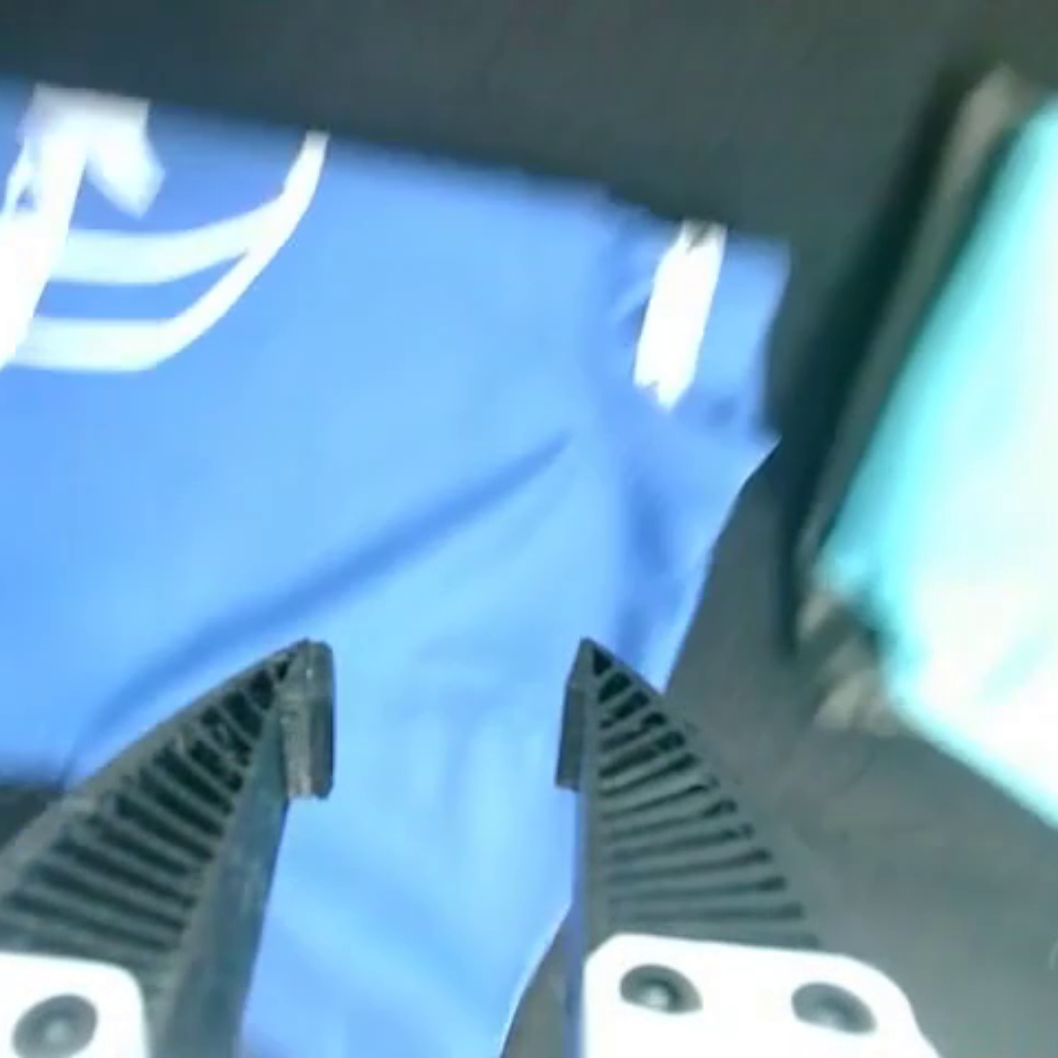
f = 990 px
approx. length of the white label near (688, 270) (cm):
4.4
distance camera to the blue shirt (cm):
24.6
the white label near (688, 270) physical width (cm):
1.5
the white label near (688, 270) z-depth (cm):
24.9
